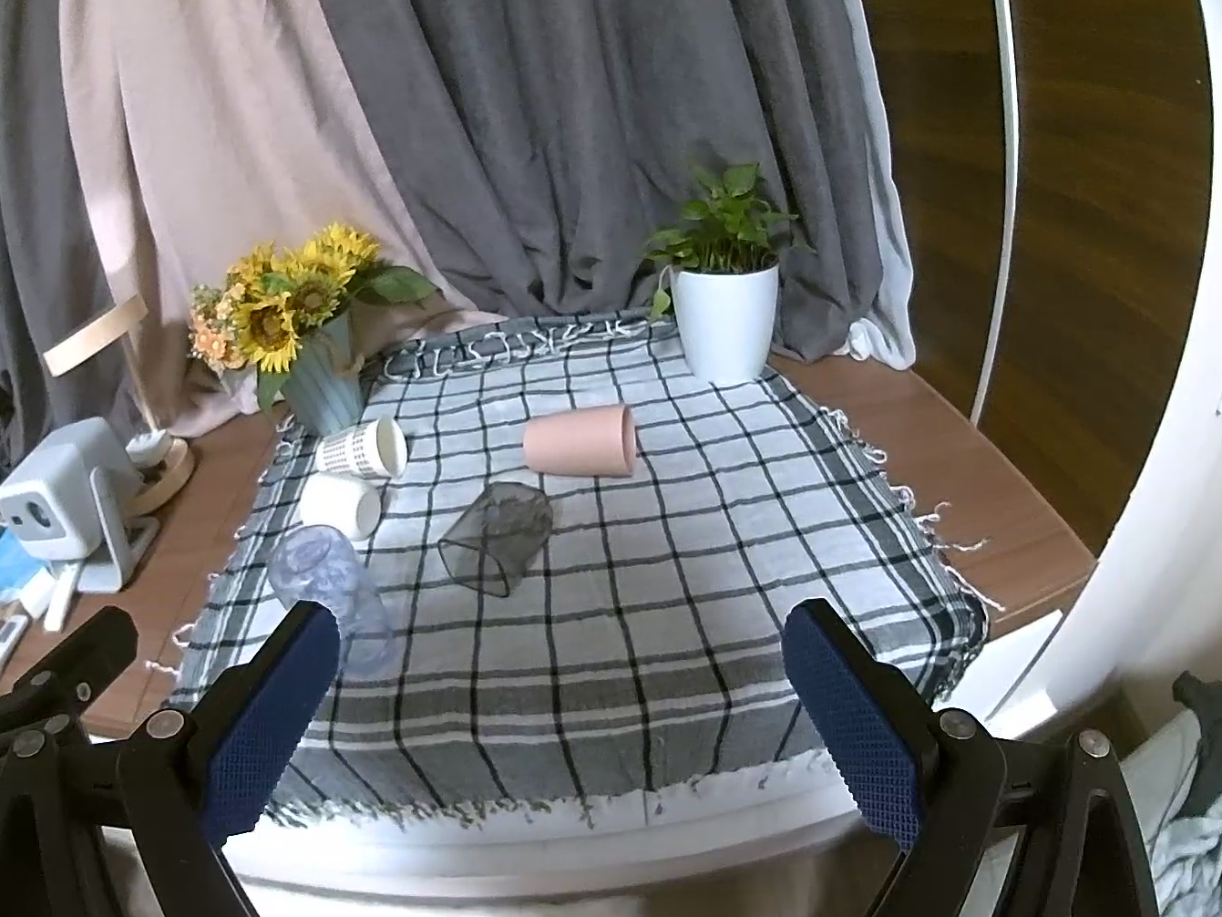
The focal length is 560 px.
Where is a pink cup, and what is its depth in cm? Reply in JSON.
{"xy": [584, 442], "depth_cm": 55.0}
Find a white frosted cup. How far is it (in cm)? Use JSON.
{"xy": [335, 500], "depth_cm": 52.3}
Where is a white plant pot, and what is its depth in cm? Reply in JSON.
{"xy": [725, 314], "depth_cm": 63.6}
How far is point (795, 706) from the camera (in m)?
0.352
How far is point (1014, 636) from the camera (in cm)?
37.0
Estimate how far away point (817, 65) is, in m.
0.513
